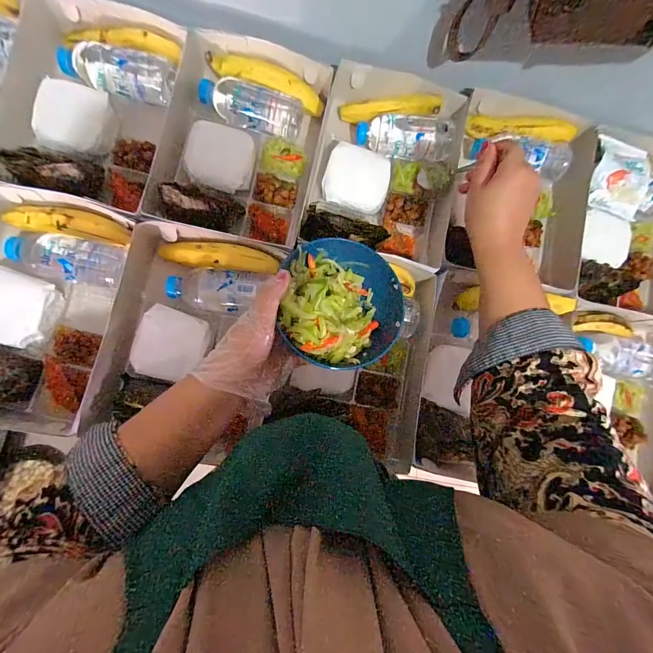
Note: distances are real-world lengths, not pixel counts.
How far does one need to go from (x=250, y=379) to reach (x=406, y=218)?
0.358 meters

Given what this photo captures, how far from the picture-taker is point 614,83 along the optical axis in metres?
0.875

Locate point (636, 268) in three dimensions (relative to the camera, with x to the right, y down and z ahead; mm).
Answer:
(512, -96, 559)

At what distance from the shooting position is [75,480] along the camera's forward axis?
0.900ft

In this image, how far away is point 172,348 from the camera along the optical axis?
449 millimetres

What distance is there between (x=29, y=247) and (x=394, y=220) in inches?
19.50

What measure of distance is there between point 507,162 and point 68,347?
566 mm

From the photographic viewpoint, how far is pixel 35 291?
426mm

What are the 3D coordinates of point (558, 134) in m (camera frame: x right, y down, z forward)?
(0.362, -0.300, 0.529)

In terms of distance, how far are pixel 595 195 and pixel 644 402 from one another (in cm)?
34.0

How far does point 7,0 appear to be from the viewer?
45.9 cm

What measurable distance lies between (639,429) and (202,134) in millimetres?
784

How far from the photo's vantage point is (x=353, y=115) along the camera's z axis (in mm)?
537

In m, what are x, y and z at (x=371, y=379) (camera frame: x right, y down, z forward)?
(0.065, 0.078, 0.494)

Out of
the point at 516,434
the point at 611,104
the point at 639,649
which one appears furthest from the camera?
the point at 611,104

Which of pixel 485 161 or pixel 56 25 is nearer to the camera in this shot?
pixel 485 161

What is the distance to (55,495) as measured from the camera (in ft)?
0.888

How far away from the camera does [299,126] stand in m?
0.532

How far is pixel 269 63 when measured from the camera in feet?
1.613

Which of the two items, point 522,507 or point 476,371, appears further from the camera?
point 476,371

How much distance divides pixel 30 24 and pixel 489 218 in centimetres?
63.6

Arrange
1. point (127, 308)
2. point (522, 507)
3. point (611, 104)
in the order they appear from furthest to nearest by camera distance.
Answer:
point (611, 104), point (127, 308), point (522, 507)

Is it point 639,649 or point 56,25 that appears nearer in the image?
point 639,649
